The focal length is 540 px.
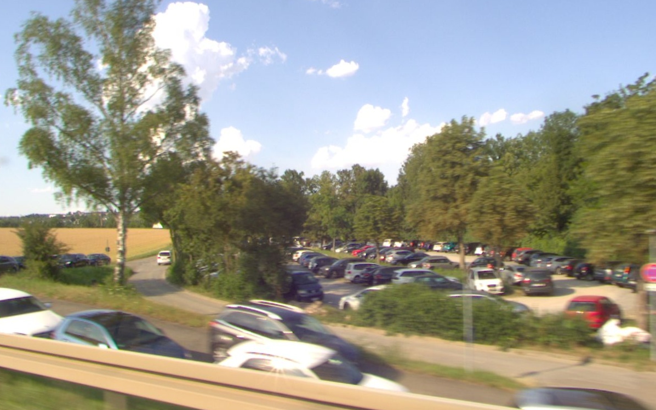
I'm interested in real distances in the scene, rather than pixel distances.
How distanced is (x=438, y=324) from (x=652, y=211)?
27.9 ft

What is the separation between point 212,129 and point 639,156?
18831 mm

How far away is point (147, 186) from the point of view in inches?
1119

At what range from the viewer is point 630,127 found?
59.9 feet

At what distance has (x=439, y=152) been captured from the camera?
4280cm

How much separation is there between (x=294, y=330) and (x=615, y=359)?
10.8 m

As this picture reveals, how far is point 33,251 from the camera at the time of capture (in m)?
34.2

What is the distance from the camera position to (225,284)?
34627mm

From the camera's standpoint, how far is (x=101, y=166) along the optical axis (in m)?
24.3

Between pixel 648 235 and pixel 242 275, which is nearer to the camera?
pixel 648 235

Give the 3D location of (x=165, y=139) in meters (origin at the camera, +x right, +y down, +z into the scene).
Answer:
(-8.36, -3.19, 28.02)

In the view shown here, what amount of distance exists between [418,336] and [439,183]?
23.1 metres

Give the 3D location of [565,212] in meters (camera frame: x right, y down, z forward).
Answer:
(24.46, 0.78, 55.19)

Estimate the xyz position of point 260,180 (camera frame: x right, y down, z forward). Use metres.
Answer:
(-4.01, -1.34, 31.86)

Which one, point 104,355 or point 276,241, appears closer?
point 104,355

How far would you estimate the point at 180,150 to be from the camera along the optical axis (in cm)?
2575

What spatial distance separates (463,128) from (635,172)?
26.0m

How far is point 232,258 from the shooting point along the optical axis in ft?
121

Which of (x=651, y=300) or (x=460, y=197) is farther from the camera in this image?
(x=460, y=197)

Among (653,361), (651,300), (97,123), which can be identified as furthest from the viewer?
(97,123)

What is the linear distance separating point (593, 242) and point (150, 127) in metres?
18.9

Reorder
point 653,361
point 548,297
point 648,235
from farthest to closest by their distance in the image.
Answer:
point 548,297 → point 648,235 → point 653,361

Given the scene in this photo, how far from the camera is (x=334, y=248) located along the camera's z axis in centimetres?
7637
